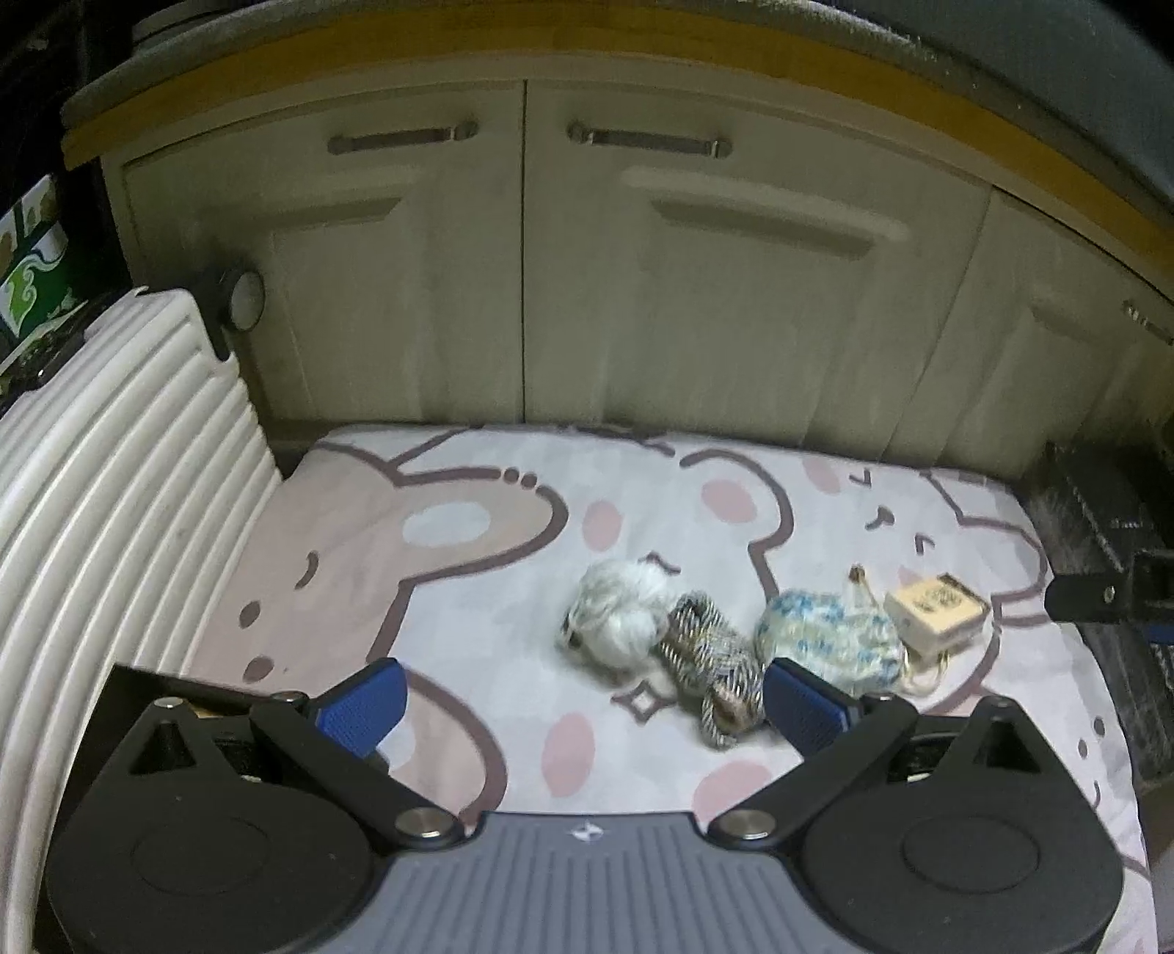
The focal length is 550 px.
**Can the hand, opened 0.026m, get around the white fluffy pompom?
1: Yes 2: No**
2

**hey which is further back, the blue-patterned pouch or the black bin
1: the black bin 2: the blue-patterned pouch**
2

**Which is closer: the white fluffy pompom, the bear-print mat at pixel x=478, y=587?
1: the bear-print mat 2: the white fluffy pompom**
2

**What is the true 3D distance from the blue-patterned pouch at pixel x=829, y=638 to the small tan box at pixel x=936, y=609?
1: 0.026m 2: 0.240m 3: 0.115m 4: 0.055m**
3

